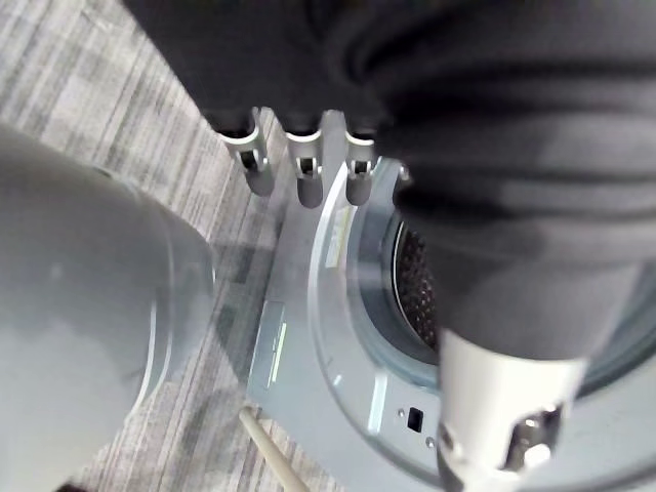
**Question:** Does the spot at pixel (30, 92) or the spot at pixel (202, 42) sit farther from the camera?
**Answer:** Farther: the spot at pixel (30, 92)

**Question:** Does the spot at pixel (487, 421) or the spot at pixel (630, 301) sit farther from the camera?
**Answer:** Farther: the spot at pixel (630, 301)

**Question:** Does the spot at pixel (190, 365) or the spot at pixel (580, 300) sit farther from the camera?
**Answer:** Farther: the spot at pixel (190, 365)

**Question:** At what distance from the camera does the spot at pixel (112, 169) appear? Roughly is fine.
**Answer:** Maybe 21 in.

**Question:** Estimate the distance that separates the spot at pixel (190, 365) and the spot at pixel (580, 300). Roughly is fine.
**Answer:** roughly 25 in

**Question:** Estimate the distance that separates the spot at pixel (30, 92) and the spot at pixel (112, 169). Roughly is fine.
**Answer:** My estimate is 6 in.

